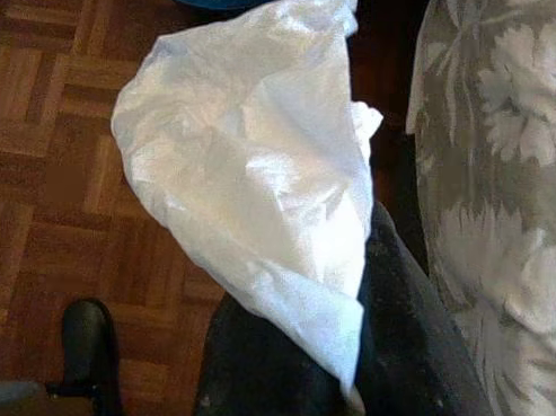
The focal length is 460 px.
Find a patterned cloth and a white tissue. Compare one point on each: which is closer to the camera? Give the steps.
Patterned cloth: pixel (536, 107), depth ~ 30.7 cm
White tissue: pixel (197, 139), depth ~ 7.6 cm
Comparison: 7.6 < 30.7
Closer to the camera: white tissue
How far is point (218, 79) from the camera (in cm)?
8.6
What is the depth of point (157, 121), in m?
0.082
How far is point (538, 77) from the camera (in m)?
0.307
